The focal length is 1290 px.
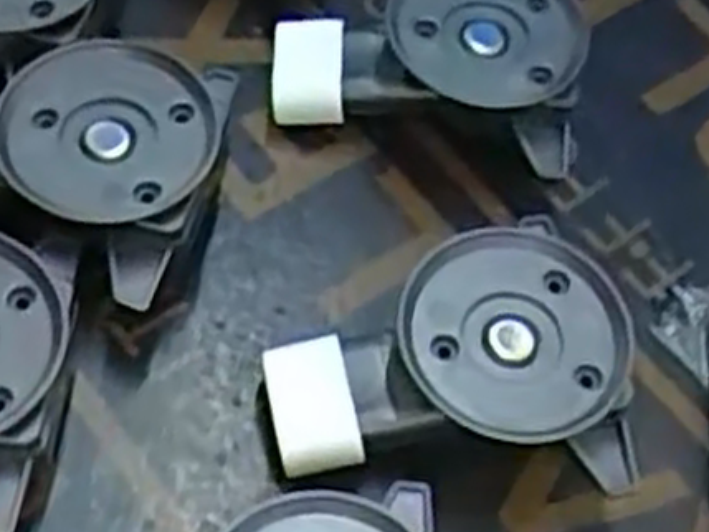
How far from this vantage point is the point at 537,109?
272 millimetres

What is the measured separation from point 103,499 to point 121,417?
0.056 ft

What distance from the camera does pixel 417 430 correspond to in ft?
0.80

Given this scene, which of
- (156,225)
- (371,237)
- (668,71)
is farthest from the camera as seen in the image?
(668,71)

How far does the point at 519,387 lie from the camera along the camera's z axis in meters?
0.24

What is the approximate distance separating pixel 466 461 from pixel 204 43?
4.63 inches

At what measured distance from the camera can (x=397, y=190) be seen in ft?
0.93

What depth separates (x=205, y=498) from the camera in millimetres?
243

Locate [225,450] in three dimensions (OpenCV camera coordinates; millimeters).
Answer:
(-25, 35, 248)

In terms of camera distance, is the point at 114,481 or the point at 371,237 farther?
the point at 371,237

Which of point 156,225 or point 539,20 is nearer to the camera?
point 156,225

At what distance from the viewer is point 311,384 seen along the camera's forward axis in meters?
0.24

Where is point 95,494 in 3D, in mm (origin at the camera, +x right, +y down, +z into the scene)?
(-48, 43, 241)

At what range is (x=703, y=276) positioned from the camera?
11.31 inches

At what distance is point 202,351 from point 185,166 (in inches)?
1.49

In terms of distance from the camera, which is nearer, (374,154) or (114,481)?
(114,481)

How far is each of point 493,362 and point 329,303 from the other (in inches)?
1.68

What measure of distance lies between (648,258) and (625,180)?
0.066 ft

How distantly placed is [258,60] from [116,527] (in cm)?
11.9

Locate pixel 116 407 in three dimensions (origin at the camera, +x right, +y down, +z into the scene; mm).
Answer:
(-46, 27, 251)

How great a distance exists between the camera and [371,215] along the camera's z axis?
10.98 inches

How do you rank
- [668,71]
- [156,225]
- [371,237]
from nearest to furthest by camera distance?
[156,225] < [371,237] < [668,71]

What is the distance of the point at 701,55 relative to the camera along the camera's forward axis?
32.3 cm
